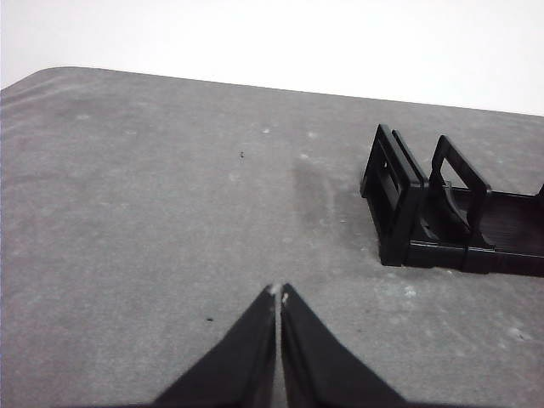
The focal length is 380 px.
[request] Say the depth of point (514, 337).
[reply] 0.272 meters.
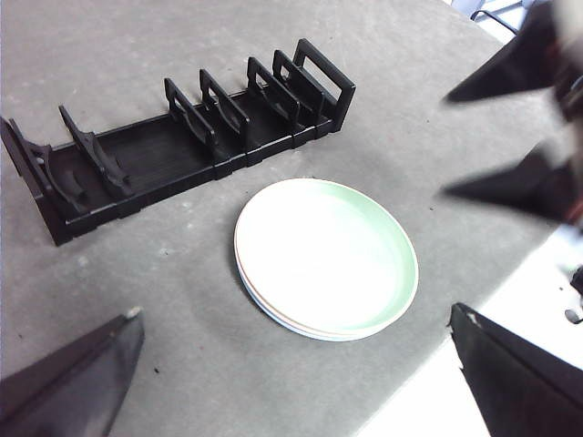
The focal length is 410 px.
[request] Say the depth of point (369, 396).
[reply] 0.401 meters.
